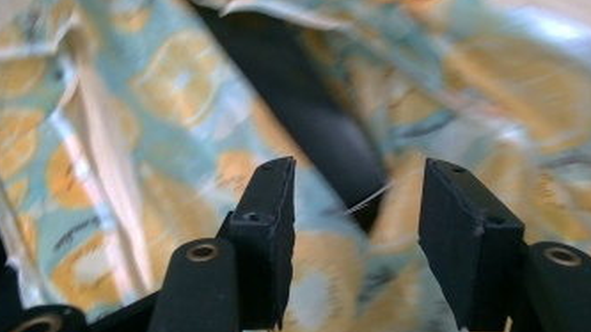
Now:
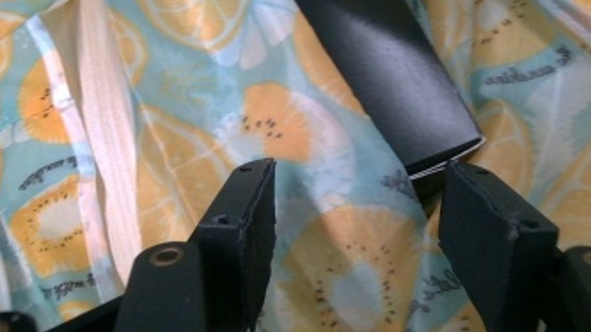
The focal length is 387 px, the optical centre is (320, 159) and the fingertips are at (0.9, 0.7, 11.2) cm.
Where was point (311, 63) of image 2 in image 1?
[268, 133]
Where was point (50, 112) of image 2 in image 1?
[73, 184]
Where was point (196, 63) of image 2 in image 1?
[178, 135]
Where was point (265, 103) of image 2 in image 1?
[235, 164]
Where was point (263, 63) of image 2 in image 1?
[231, 135]
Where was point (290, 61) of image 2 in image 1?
[252, 133]
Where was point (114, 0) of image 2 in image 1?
[114, 88]
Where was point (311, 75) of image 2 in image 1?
[269, 142]
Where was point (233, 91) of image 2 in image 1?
[209, 156]
